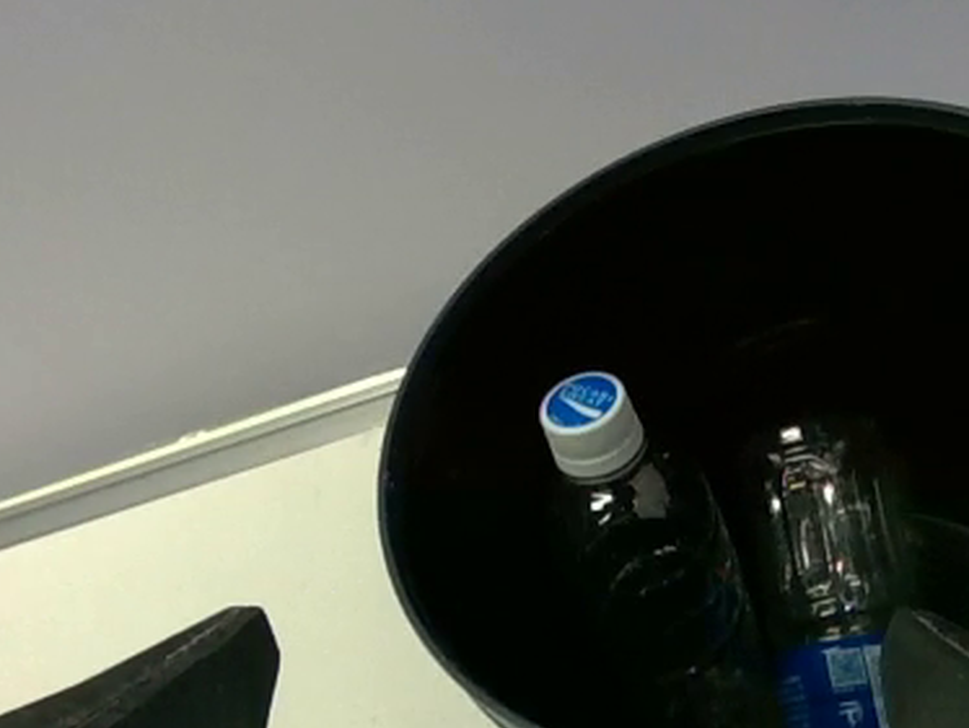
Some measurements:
- If a detector's box slid from the blue-capped bottle at x=646, y=581 onto the blue-label bottle at x=827, y=607 by mistake, did it slide left or right?
= right
- Nudging the blue-label bottle at x=827, y=607 so it sits further from the image's vertical centre line means moving it which way, left or right?
= right
- Is the blue-capped bottle at x=646, y=581 lost if only the left half of the frame is kept?
= yes
